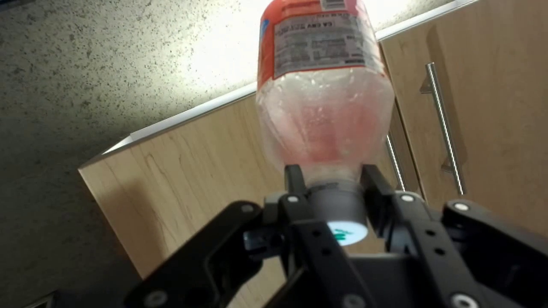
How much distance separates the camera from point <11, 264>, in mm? 630 millimetres
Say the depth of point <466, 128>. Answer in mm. 489 millimetres
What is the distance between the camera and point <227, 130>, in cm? 38.2 centimetres
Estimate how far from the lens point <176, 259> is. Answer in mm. 92 millimetres
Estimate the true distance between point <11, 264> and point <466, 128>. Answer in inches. 34.6 inches
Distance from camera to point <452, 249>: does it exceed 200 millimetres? Nope
